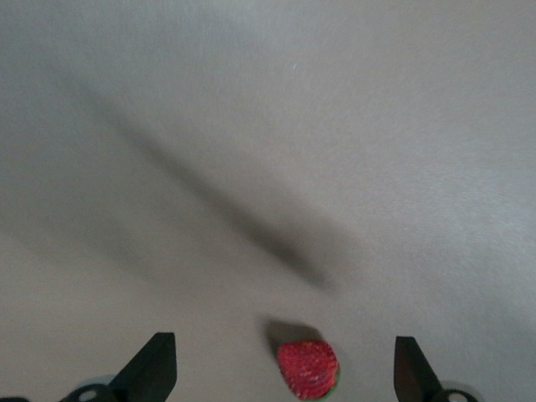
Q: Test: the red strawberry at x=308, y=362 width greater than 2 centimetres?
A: Yes
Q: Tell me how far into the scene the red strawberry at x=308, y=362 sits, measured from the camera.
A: Approx. 205 millimetres
